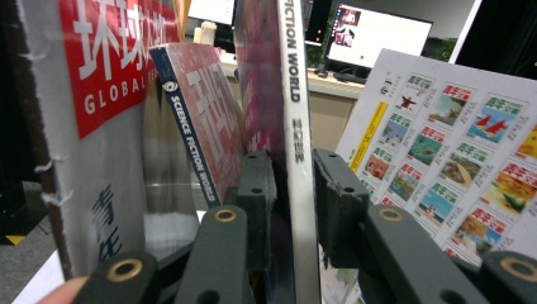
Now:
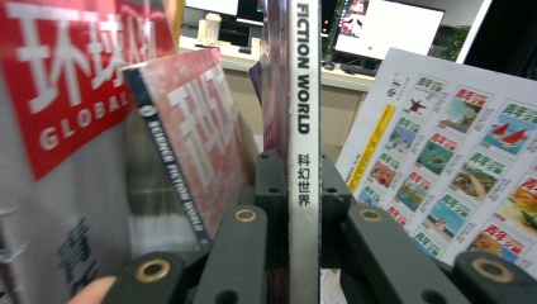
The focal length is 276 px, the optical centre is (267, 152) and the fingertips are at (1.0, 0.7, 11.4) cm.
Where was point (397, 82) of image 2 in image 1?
[389, 81]
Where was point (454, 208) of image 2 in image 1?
[443, 195]
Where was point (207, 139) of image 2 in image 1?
[217, 121]
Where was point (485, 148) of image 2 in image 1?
[470, 138]
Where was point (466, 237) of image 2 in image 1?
[455, 221]
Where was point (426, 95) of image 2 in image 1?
[416, 92]
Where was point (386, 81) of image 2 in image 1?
[379, 80]
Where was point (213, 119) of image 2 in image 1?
[220, 106]
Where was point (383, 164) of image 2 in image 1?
[376, 157]
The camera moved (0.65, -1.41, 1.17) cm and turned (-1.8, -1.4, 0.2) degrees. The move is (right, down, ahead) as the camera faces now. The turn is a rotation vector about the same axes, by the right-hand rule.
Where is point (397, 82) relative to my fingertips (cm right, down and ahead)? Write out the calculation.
Match in image 1: (389, 81)
Lens distortion: small
With the camera's turn undone = (389, 81) rotated by (1.8, 1.4, -0.2) degrees = (398, 70)
Disparity in y = 70 − 82 = -12 px
Pixels from centre = 70 − 152 = -82 px
Depth = (focal length × move down − pixels from centre × move ahead) / disparity = (276 × (-1.41) − (-82) × 1.17) / (-12) = (-389.16 − (-95.94)) / (-12) = -293.22 / (-12) = 24.4 cm
Right of the camera = (x − centre x) × depth / focal length = (397 − 267) × 24.4 / 276 = 11.5 cm
Down from the camera = (y − centre y) × depth / focal length = (82 − 152) × 24.4 / 276 = -6.2 cm
From the fingertips = (right, down, depth) − fingertips = (11.5, -6.2, 24.4) − (1.0, 0.7, 11.4) = (10.5, -6.9, 13.0) cm
If I closed now, would that point be between the fingertips? no
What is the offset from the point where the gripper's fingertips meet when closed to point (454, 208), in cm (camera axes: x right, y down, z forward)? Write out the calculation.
Match in image 1: (443, 195)
Lens distortion: small
With the camera's turn undone = (443, 195) rotated by (1.8, 1.4, -0.2) degrees = (452, 186)
Disparity in y = 186 − 208 = -22 px
Pixels from centre = 186 − 152 = 34 px
Depth = (focal length × move down − pixels from centre × move ahead) / disparity = (276 × (-1.41) − 34 × 1.17) / (-22) = (-389.16 − 39.78) / (-22) = -428.94 / (-22) = 19.5 cm
Right of the camera = (x − centre x) × depth / focal length = (454 − 267) × 19.5 / 276 = 13.2 cm
Down from the camera = (y − centre y) × depth / focal length = (208 − 152) × 19.5 / 276 = 4.0 cm
From the fingertips = (right, down, depth) − fingertips = (13.2, 4.0, 19.5) − (1.0, 0.7, 11.4) = (12.2, 3.3, 8.1) cm
If I closed now, would that point be between the fingertips? no
